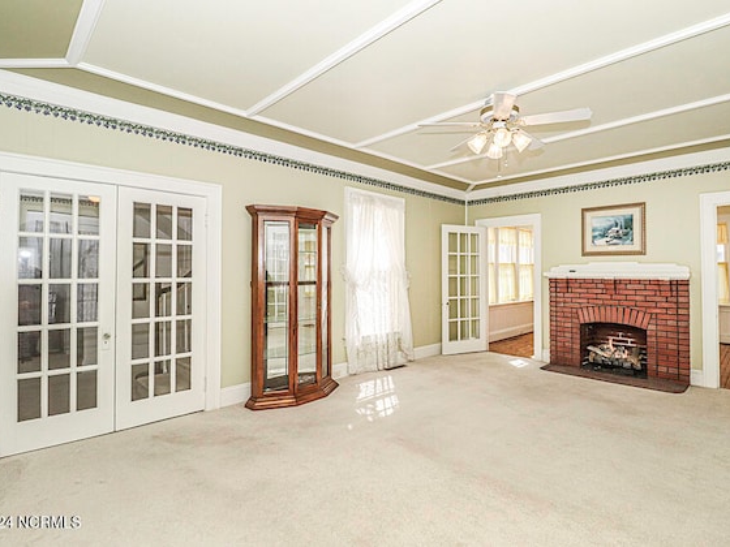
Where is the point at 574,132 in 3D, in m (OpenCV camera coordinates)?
(2.10, -1.41, 4.00)

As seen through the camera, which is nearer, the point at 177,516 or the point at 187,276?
the point at 177,516

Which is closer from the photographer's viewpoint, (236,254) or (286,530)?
(286,530)

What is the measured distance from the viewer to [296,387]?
4.14m

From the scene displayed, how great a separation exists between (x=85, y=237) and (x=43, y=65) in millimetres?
1217

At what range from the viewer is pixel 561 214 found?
590cm

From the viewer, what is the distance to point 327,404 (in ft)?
13.4

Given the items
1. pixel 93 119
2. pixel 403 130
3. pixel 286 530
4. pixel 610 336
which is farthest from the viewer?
pixel 610 336

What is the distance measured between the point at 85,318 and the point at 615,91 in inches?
180

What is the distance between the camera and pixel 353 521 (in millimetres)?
2205

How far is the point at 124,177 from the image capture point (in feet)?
11.5

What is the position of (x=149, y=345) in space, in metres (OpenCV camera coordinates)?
(-1.87, 0.63, 3.64)

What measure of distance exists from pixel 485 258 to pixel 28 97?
587 centimetres

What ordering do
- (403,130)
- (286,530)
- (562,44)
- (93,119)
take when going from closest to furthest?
1. (286,530)
2. (562,44)
3. (93,119)
4. (403,130)

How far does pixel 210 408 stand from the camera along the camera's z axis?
3.98m

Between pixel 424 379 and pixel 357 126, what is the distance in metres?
3.00

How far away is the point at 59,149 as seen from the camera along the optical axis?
3.23 metres

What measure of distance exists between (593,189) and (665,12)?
3744mm

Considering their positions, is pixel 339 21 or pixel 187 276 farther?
pixel 187 276

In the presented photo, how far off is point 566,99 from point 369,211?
2754 millimetres

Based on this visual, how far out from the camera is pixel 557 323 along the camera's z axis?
5.78m

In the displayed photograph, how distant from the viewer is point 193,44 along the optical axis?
2641 mm

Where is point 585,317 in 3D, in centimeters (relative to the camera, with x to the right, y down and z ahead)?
(304, 60, 548)
